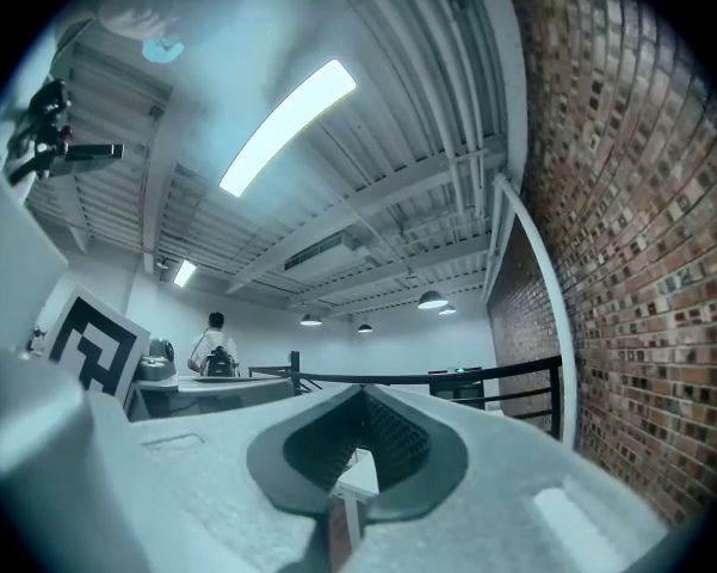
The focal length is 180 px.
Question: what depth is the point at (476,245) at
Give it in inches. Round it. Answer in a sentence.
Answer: In this image, the depth of the point at (476,245) is roughly 111 inches.

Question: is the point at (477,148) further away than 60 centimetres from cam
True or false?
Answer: True

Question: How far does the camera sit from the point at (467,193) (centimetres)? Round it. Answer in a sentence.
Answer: The point at (467,193) has a depth from the camera of 195 centimetres.

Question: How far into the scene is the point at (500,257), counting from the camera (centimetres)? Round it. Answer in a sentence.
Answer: The point at (500,257) is at a depth of 249 centimetres.

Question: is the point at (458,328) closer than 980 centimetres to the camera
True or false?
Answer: True

